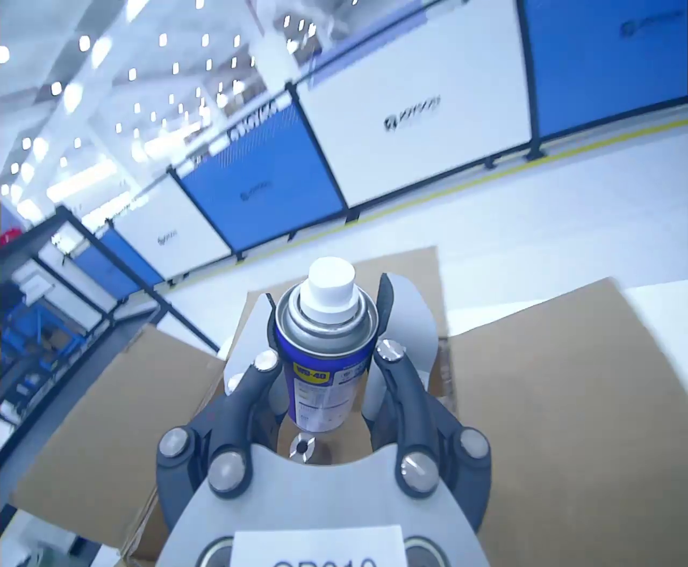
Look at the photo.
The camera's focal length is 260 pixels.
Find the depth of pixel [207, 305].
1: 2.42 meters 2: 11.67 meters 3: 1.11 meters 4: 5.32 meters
1

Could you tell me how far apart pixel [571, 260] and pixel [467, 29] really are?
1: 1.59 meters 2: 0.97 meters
1

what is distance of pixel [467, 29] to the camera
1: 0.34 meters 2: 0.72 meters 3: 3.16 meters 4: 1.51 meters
4

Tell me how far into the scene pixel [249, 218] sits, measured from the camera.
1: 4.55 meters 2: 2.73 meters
2

